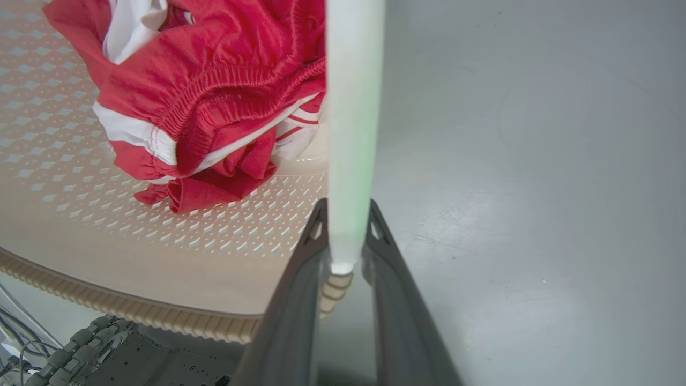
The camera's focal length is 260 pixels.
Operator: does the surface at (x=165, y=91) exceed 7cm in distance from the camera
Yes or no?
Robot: Yes
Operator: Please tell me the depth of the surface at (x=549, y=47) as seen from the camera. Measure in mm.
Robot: 189mm
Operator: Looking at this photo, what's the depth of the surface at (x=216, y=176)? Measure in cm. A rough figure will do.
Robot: 21cm
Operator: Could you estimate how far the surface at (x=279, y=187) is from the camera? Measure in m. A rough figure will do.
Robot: 0.22m
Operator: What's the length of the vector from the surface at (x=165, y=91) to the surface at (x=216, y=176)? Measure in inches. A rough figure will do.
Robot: 3in
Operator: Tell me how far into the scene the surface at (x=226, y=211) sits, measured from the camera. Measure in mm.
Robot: 208mm
